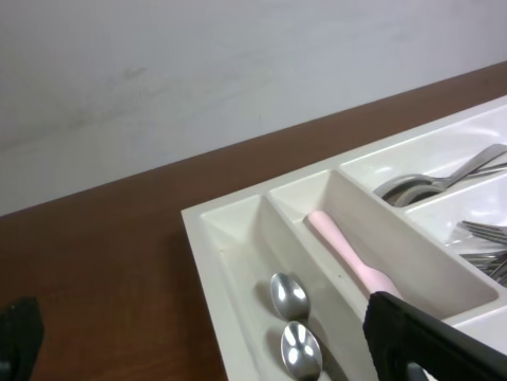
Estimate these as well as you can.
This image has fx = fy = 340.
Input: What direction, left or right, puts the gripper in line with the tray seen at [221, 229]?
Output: Right, as far as I can tell.
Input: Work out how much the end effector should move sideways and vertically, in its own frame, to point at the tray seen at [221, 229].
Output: You'd move 1.6 cm right and 12.7 cm down.
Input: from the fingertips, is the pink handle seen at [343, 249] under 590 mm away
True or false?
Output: true
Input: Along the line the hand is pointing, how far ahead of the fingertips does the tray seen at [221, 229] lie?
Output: I'd say 24.4 cm.
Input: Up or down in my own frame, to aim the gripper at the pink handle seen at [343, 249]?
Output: Go down.
